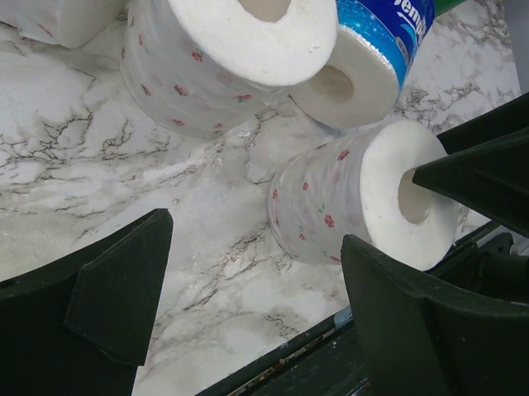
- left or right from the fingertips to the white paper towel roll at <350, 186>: right
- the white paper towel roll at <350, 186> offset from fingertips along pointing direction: 5.7 centimetres
